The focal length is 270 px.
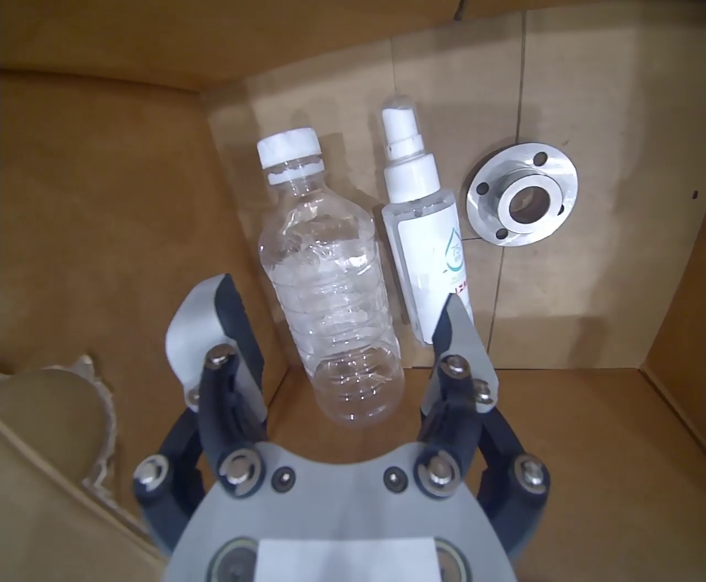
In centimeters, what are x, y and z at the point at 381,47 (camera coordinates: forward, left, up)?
(13.1, -2.0, 12.9)

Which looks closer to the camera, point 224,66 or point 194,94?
point 224,66

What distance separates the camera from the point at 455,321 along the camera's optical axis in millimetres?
104

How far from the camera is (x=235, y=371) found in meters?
0.082

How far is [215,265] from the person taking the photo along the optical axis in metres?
0.172

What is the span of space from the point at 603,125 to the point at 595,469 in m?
0.193

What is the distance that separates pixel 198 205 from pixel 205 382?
12.7 cm

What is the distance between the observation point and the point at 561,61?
0.117m

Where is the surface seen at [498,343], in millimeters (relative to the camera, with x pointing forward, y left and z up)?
(201, -120, -39)

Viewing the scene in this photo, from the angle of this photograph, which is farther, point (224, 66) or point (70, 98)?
point (224, 66)

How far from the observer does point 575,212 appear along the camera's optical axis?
0.492 feet

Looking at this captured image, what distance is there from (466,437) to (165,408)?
144 mm

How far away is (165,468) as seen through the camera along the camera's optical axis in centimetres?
6.4

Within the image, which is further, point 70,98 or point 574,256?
point 574,256

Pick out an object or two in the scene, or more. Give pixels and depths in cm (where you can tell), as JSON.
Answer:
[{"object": "clear plastic bottle", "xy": [325, 274]}, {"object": "metal flange", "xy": [520, 193], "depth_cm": 14.0}, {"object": "white spray bottle", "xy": [427, 242], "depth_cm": 14.0}]

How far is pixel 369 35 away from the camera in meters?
0.123

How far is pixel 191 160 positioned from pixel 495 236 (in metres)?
0.189

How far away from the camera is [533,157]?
0.133 metres
